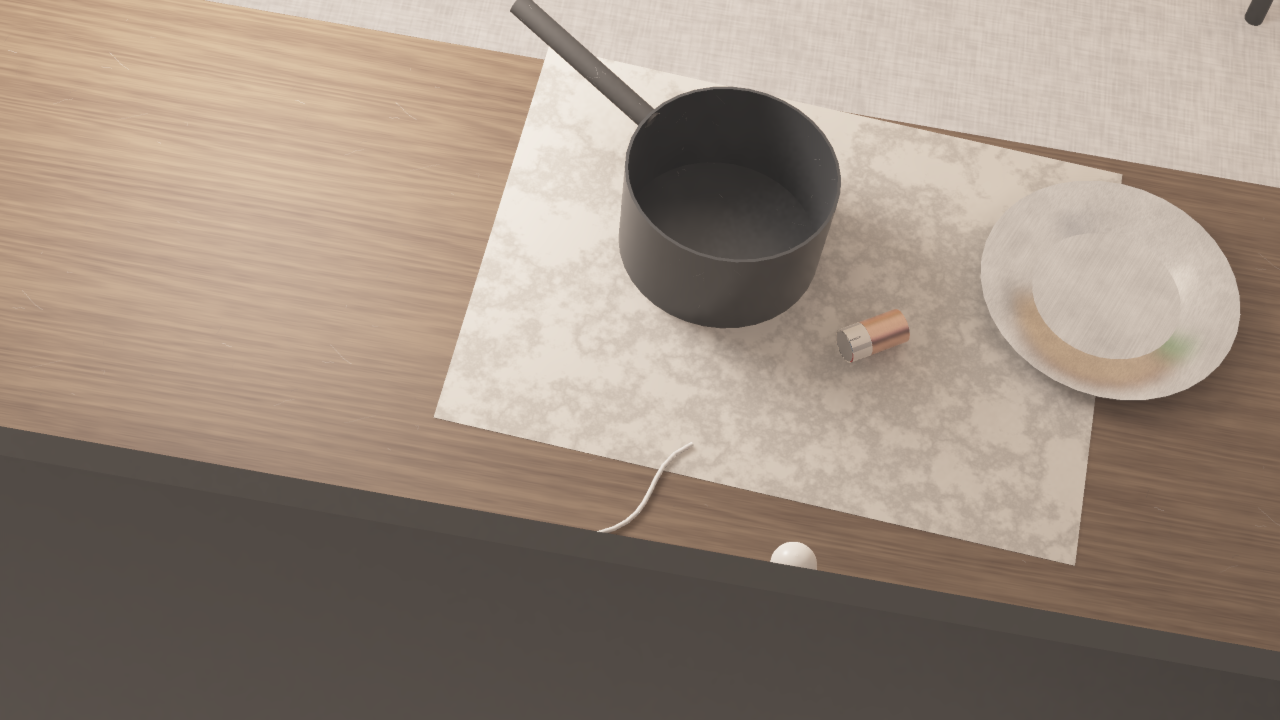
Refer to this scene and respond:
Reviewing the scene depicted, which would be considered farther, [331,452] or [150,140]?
[150,140]

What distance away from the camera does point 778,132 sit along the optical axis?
209.2cm

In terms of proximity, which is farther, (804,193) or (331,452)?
(804,193)

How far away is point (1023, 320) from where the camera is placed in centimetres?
207.8

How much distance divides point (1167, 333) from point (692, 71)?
112.8 centimetres

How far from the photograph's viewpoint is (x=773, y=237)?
6.929 ft

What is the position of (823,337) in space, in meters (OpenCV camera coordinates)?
(0.173, -0.021, 2.061)

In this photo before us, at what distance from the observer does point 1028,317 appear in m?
2.083

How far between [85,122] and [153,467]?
836mm

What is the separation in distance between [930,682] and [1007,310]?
27.78 inches

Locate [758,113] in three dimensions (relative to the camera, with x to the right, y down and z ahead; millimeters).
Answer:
(113, -234, 2084)

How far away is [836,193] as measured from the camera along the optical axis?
6.603 ft

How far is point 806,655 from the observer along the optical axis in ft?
4.709

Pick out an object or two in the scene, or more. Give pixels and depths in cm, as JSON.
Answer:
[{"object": "pot", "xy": [714, 193], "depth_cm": 213.4}]

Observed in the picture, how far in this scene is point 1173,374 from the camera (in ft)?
6.747

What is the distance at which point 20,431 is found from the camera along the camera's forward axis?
54.29 inches

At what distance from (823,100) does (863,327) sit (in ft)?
3.538
